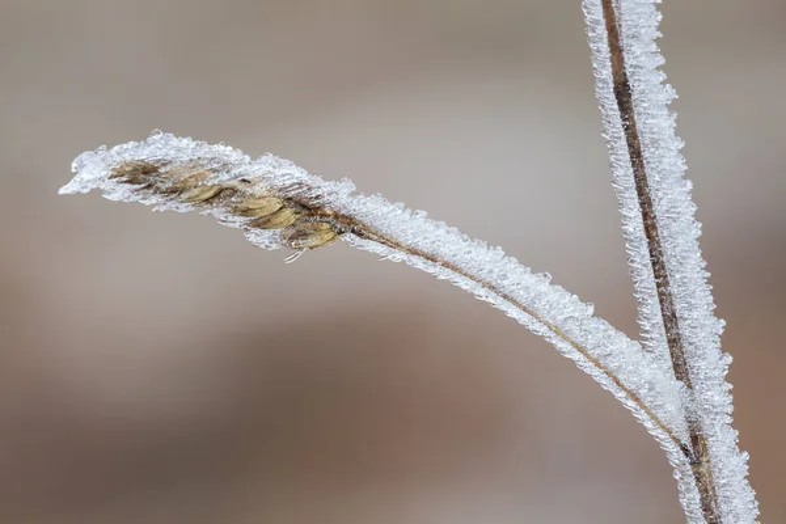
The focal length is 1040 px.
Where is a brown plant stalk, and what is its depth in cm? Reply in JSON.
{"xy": [321, 231], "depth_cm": 6.8}
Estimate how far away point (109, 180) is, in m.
0.062
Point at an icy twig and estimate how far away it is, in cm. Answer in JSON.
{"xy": [396, 239], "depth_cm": 6.9}
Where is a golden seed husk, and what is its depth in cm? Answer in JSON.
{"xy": [309, 235], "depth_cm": 6.8}
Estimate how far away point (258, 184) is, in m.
0.065
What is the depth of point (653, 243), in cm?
7.0
